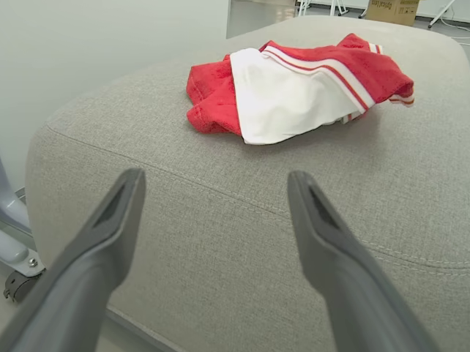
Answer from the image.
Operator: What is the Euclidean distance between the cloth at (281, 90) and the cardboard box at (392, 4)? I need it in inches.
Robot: 119.8 in
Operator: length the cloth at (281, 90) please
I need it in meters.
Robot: 0.200 m
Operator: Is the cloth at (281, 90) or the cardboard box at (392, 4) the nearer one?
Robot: the cloth
